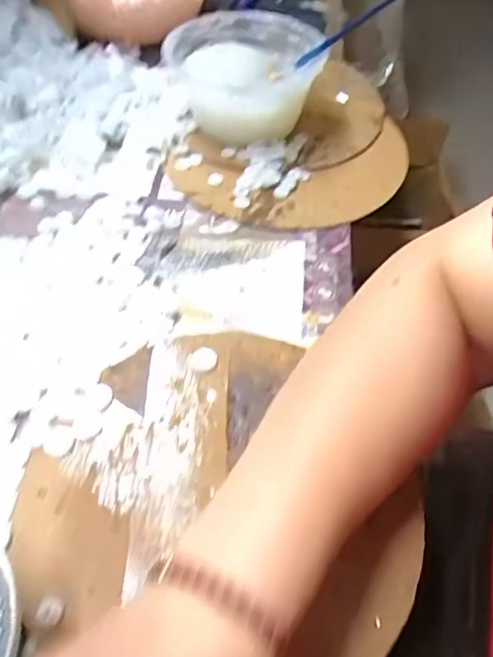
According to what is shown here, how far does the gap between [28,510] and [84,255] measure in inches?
7.77

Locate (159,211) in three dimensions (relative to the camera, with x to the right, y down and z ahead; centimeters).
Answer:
(-7.5, -10.1, 46.5)

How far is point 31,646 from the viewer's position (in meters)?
0.266

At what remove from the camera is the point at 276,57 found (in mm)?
533

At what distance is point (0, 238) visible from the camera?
1.443 ft

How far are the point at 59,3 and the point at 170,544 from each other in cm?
51.4

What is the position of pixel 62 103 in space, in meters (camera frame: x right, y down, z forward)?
(-0.173, -0.212, 0.510)

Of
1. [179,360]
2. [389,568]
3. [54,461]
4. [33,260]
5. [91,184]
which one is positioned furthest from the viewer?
[91,184]

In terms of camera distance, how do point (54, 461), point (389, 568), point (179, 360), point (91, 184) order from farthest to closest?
point (91, 184), point (179, 360), point (54, 461), point (389, 568)

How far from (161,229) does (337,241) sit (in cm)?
14.8

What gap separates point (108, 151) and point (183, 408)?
28.9cm

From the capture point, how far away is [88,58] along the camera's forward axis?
529mm

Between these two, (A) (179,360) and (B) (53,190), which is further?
(B) (53,190)

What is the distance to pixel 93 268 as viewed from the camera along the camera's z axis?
0.418 metres

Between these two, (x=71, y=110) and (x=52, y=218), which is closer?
(x=52, y=218)

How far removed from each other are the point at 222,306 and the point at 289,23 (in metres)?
0.317

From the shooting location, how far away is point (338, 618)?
283 millimetres

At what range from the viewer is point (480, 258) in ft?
0.815

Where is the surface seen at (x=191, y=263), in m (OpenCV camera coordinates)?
(-0.044, -0.052, 0.431)

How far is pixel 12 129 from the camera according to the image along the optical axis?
0.484 m

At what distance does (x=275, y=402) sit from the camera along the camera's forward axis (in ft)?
0.868

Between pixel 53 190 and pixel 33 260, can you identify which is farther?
pixel 53 190

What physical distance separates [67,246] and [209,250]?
112 mm
